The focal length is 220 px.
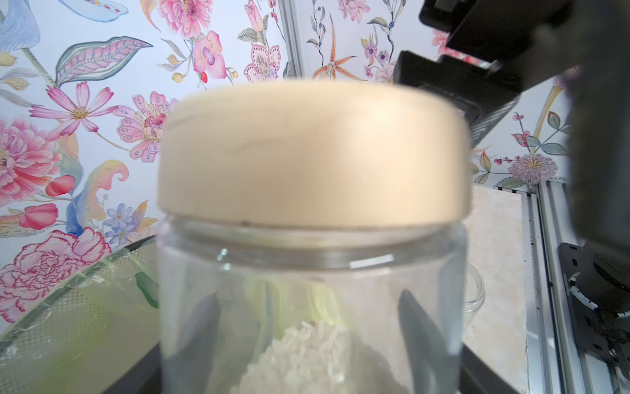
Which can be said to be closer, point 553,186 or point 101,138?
point 101,138

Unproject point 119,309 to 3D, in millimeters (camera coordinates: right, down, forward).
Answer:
(-206, 118, 235)

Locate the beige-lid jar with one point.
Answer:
[306, 272]

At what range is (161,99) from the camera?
47.2cm

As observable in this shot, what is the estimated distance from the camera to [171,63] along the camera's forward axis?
1.553 feet

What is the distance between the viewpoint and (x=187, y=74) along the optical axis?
0.504m

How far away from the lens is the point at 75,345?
0.691 feet

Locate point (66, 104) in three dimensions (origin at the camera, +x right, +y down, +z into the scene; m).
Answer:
(-0.403, -0.134, 0.362)

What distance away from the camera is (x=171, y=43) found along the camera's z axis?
0.464 meters

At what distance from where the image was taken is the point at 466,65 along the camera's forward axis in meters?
0.113

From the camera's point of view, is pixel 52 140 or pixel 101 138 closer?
pixel 52 140

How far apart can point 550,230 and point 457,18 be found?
1.990 feet

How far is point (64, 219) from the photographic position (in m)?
0.387

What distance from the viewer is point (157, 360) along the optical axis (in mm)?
64

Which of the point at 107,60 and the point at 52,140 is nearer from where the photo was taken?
the point at 52,140

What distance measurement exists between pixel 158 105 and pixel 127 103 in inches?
2.13

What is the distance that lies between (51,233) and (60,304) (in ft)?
0.896

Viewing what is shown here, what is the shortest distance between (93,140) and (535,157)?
98.5 centimetres
